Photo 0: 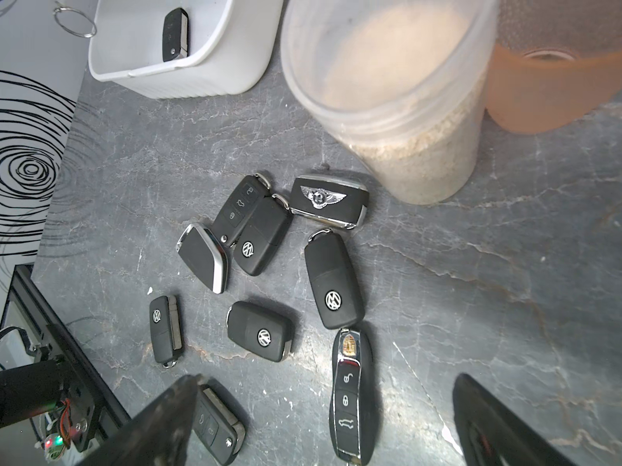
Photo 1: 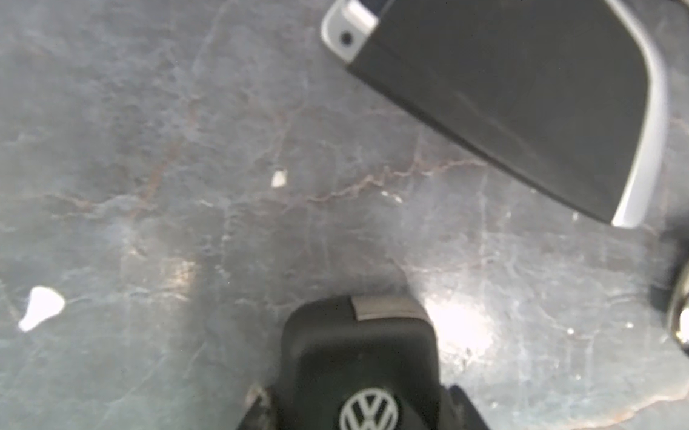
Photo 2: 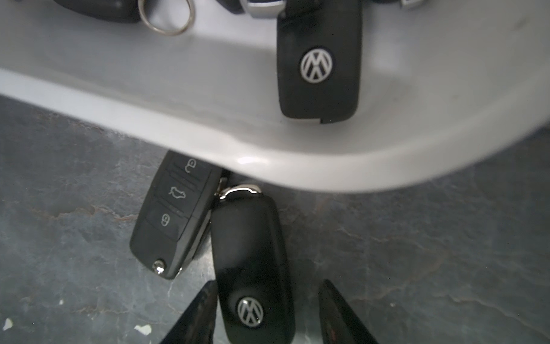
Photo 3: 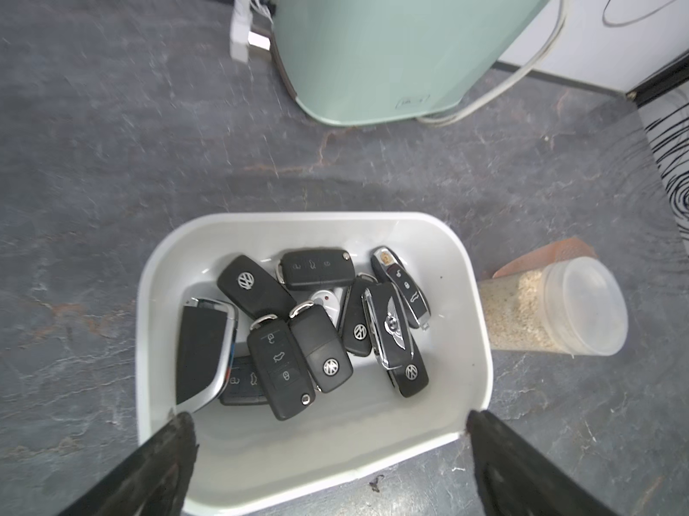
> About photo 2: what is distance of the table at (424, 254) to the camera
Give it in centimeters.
Depth: 9.2 cm.
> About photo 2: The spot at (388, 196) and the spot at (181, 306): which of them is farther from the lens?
Looks like the spot at (181, 306).
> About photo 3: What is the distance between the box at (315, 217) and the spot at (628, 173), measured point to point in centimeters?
That's roughly 58.8 cm.
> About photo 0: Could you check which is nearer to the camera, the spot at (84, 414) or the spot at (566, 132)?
The spot at (566, 132) is nearer.
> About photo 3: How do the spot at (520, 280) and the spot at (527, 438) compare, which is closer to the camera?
The closer one is the spot at (520, 280).
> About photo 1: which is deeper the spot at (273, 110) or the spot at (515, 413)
The spot at (515, 413), it's more distant.
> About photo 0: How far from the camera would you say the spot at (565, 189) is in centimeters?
It's roughly 13.7 cm from the lens.
